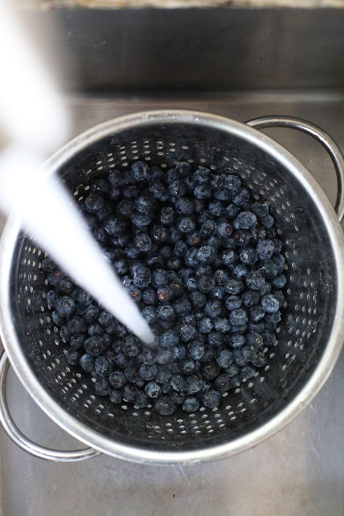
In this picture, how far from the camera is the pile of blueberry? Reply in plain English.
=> Roughly 0.423 m from the viewpoint.
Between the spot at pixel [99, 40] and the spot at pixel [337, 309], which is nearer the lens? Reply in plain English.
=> I'd say the spot at pixel [337, 309].
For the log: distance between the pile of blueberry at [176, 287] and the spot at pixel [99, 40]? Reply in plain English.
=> 0.189 m
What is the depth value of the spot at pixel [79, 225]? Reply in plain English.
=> Close to 0.421 m.
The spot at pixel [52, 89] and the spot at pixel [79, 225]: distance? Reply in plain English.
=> It's about 0.127 m.
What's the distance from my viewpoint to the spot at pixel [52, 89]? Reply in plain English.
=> 0.467 m, roughly.
